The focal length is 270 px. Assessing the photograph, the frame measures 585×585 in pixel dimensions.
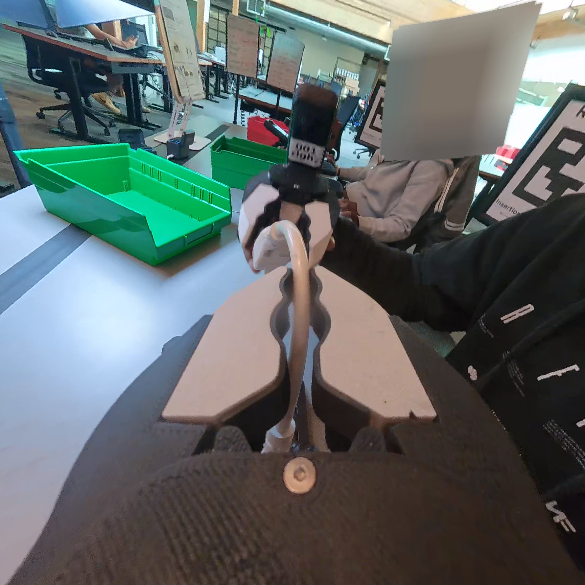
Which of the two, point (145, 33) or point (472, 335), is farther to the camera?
point (145, 33)

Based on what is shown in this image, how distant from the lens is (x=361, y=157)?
14.049 ft

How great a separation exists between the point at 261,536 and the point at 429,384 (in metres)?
0.051

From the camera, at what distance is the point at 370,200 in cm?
111.8

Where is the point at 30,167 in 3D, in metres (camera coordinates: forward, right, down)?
(0.470, -0.436, -0.210)

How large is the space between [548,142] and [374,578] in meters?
0.863

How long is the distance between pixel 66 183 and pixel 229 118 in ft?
17.608

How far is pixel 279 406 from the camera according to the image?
0.247 ft

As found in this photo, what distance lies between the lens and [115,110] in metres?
3.528

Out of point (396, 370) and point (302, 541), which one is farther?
point (396, 370)

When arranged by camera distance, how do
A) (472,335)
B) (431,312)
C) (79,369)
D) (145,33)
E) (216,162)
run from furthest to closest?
(145,33) > (216,162) > (431,312) > (472,335) > (79,369)

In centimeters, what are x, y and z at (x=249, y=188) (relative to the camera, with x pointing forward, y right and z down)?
(28.5, -4.3, -11.0)

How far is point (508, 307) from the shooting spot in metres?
0.336

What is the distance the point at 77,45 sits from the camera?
7.622 ft

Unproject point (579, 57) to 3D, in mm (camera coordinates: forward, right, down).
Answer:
(4137, 4605, -3763)

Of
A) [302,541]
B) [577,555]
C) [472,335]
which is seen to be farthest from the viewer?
[472,335]

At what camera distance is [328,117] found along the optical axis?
26.5 cm

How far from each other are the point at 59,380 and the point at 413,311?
491mm

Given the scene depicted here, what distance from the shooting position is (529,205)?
62.2 centimetres

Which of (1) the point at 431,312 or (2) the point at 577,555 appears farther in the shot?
(1) the point at 431,312

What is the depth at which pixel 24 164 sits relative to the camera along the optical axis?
47.2 centimetres

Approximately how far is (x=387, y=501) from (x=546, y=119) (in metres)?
0.873

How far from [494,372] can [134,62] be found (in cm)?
370.7
